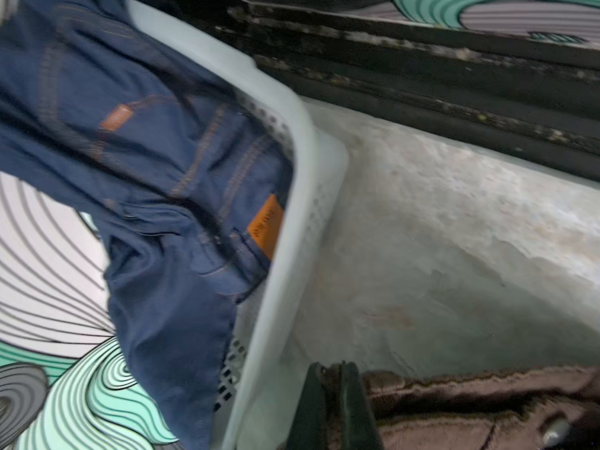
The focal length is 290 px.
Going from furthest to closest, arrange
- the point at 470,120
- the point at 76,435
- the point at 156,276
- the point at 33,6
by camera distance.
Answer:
the point at 76,435 → the point at 156,276 → the point at 33,6 → the point at 470,120

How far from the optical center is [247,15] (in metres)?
0.35

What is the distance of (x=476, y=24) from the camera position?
196mm

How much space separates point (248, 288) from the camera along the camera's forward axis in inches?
13.74

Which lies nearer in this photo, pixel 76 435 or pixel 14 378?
pixel 14 378

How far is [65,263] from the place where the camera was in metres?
0.37

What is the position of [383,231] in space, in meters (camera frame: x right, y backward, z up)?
(0.072, -0.243, -0.005)

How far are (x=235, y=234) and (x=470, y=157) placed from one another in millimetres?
239

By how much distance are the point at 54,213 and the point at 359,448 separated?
0.39 meters

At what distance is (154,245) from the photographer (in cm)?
32.3

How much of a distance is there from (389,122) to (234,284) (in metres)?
0.23

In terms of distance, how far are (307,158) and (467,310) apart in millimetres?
166

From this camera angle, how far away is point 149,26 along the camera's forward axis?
0.21 metres

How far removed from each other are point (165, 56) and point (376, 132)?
183mm

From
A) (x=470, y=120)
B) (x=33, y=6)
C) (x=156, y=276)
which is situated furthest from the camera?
(x=156, y=276)

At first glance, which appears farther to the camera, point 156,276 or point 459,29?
point 156,276

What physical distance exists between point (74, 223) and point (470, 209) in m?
0.41

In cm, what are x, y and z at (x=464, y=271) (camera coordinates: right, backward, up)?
(12.2, -20.5, -3.2)

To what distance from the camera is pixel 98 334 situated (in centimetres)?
43.9

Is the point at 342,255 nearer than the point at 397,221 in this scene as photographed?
No

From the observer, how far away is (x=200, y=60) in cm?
18.2

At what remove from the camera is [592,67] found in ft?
0.55

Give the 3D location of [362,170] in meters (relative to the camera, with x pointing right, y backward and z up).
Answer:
(0.055, -0.241, 0.043)
